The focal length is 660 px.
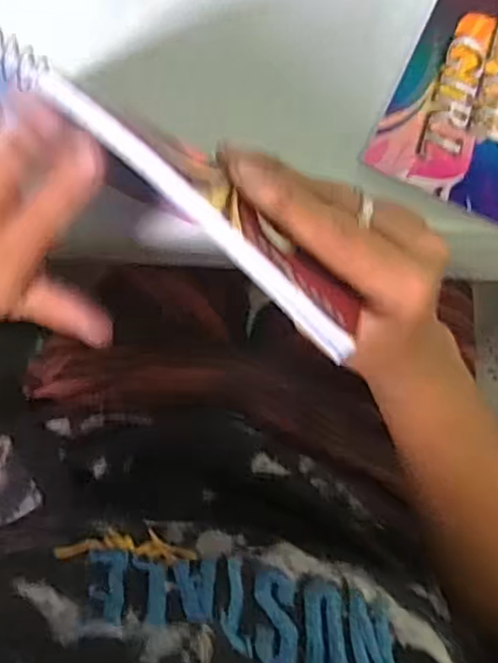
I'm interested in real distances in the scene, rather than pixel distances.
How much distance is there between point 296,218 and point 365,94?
160mm

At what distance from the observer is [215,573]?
0.944 feet

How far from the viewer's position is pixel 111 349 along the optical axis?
459 millimetres

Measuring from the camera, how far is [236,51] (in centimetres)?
36.1

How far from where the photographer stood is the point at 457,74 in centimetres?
36.2

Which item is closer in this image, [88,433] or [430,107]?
[430,107]

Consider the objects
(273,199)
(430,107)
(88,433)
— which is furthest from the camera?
(88,433)

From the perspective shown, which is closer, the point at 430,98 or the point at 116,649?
the point at 116,649

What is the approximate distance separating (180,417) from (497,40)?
30.4 centimetres

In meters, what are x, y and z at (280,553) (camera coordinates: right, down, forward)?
(0.014, 0.103, 0.321)

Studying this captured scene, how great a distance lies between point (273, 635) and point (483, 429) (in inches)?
5.34

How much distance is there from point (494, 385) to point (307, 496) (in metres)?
0.866

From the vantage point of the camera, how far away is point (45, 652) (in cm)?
23.2

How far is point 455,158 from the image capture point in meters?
0.360

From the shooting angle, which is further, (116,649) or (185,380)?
(185,380)

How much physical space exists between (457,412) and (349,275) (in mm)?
108

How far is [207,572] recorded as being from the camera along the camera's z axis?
0.949 feet

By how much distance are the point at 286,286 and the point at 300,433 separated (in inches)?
9.63

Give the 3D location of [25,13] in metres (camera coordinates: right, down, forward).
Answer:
(-0.125, -0.178, 0.341)

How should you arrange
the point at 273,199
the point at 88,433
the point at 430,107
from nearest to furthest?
1. the point at 273,199
2. the point at 430,107
3. the point at 88,433

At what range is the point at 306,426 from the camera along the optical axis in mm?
457

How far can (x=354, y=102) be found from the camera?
1.180 ft

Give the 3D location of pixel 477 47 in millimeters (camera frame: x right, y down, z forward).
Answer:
(126, -158, 362)
